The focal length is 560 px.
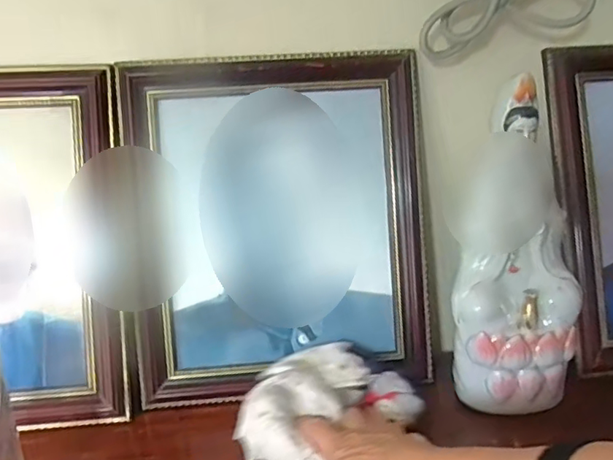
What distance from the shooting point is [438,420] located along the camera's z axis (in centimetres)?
61.5

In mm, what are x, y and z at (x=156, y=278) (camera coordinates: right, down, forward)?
(-162, 52, 603)

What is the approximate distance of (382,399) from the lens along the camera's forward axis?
55.9 centimetres

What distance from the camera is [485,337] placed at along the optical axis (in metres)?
0.54

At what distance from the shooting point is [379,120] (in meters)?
0.62

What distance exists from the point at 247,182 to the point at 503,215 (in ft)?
0.87

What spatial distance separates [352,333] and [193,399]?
0.19 metres

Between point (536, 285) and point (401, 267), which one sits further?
point (401, 267)

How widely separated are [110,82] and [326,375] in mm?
381

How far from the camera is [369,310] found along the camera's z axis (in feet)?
2.07

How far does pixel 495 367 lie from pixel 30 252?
51.3cm

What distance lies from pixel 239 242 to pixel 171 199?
86 millimetres

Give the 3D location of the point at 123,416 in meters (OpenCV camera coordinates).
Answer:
(-0.191, 0.195, 0.584)

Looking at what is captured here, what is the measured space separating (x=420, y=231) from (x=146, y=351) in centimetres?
32.6

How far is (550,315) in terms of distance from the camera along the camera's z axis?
0.56 meters

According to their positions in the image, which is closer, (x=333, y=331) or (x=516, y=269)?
(x=516, y=269)

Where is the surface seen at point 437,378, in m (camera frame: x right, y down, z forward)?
(0.145, 0.165, 0.619)

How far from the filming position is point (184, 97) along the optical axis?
604 millimetres

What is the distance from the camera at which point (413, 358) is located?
625mm

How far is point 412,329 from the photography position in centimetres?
62.5
